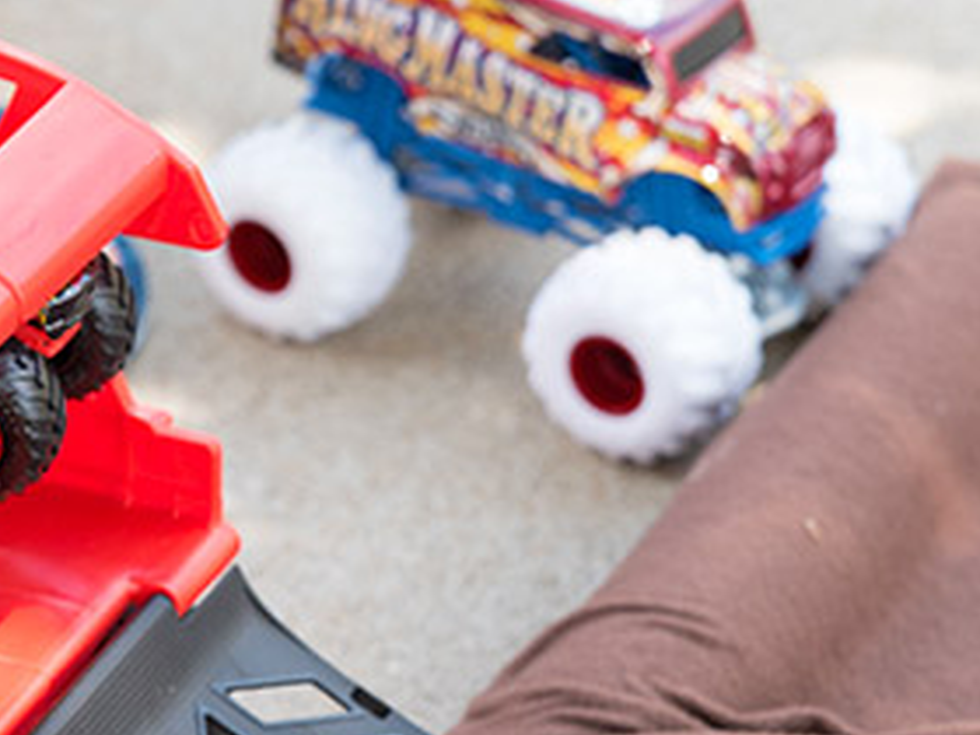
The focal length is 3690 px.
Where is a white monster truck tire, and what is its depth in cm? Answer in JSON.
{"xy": [642, 344], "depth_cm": 97.0}
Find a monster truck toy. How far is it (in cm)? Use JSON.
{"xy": [551, 148], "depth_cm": 99.1}
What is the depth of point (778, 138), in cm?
97.1
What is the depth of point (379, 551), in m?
0.984
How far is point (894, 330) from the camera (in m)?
0.963
